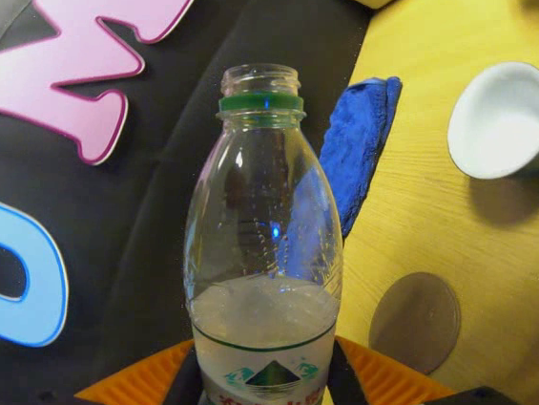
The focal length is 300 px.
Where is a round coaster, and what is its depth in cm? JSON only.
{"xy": [398, 342], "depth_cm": 22.3}
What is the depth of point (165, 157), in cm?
40.9
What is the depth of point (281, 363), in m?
0.094
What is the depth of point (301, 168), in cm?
9.6
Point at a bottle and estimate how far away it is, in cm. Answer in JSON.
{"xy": [262, 230], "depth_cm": 9.2}
